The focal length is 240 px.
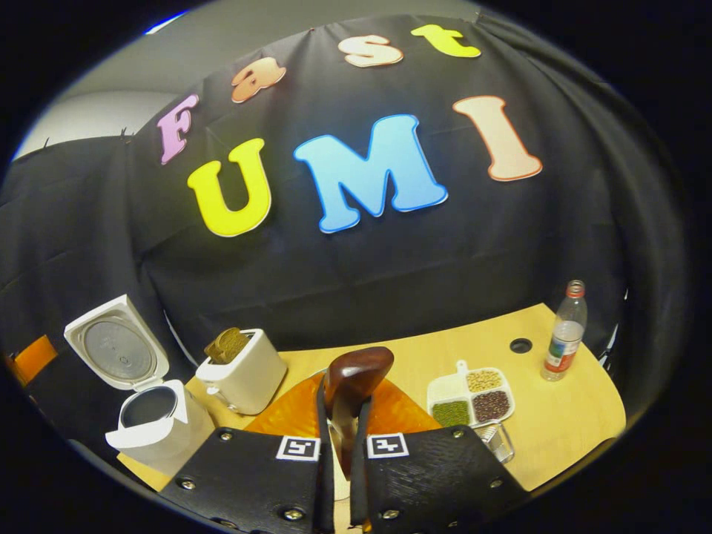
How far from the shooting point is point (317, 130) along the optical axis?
53.4 centimetres

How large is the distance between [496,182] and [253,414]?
2.858ft

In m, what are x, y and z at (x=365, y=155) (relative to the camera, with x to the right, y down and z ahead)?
(0.028, -0.317, 0.538)

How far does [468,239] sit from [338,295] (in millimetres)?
385

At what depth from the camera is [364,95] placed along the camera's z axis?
0.487 m

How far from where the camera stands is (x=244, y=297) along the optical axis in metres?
0.704

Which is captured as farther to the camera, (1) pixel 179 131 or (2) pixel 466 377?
(1) pixel 179 131

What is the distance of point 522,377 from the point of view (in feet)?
1.053

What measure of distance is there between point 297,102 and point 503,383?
90.4cm

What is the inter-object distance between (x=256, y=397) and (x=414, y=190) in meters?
0.663

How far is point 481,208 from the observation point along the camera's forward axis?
521 mm

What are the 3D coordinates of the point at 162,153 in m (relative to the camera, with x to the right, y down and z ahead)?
(-0.717, -0.500, 0.571)

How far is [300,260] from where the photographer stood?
2.108ft

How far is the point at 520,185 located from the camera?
0.478 m

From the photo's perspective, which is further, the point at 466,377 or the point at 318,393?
the point at 466,377

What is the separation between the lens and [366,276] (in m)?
0.624

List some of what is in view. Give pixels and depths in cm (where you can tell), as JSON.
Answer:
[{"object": "bottle", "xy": [564, 329]}, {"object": "wooden spoon", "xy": [353, 378], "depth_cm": 8.9}]
